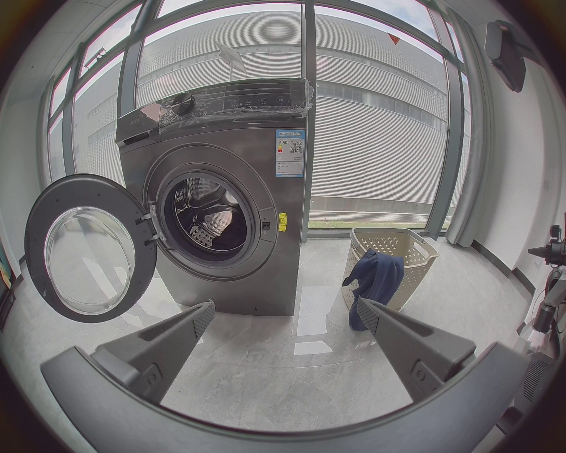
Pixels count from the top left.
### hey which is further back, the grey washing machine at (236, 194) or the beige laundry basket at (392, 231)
beige laundry basket

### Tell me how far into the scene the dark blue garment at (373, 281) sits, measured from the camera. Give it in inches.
17.3

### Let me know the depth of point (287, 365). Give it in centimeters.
44.2

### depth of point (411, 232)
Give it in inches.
25.4

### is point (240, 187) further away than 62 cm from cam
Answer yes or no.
No.

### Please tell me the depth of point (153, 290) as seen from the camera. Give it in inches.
26.9

